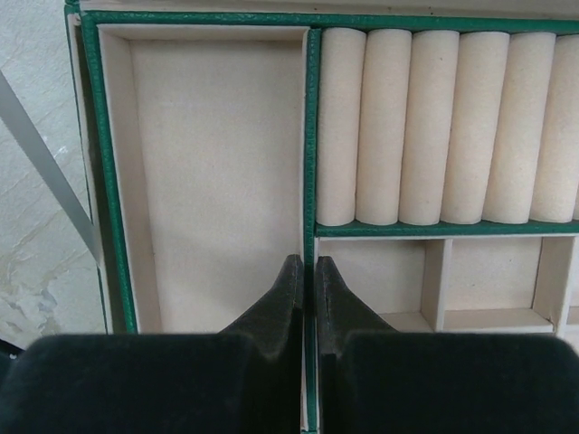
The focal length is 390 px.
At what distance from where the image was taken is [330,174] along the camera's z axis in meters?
0.132

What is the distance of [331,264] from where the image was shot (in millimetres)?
130

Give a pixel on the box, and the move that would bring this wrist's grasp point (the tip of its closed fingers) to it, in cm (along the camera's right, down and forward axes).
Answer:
(311, 127), offset (-0.1, -4.7, -2.1)

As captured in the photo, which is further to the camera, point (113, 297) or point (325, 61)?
point (113, 297)

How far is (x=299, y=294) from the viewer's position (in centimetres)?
10.2

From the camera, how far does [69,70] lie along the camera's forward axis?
0.642 ft

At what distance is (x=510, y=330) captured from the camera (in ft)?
0.535

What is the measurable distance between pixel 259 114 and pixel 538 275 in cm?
14.1

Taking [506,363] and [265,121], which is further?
[265,121]

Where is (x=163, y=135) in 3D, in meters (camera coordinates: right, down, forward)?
(-0.045, -0.029, 0.144)

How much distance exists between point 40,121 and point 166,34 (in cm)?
11.3

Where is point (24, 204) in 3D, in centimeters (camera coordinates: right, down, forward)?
(-13.7, -0.6, 21.1)

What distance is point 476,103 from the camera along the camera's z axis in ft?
0.411

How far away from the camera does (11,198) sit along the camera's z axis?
0.690ft

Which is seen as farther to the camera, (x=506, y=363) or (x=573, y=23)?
(x=573, y=23)

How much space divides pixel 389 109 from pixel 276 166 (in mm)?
47

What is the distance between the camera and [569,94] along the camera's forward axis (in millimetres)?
125
